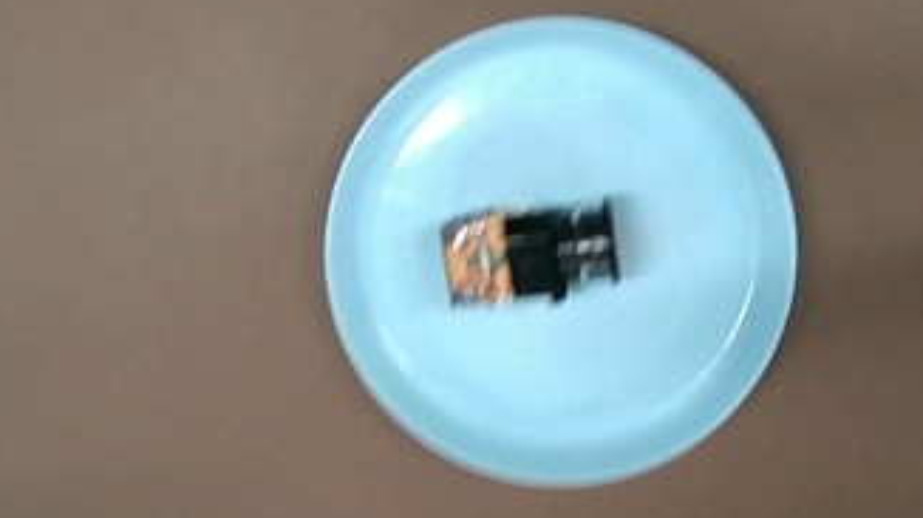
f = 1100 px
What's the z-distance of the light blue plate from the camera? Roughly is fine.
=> 45cm
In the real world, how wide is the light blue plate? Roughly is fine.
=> 18cm
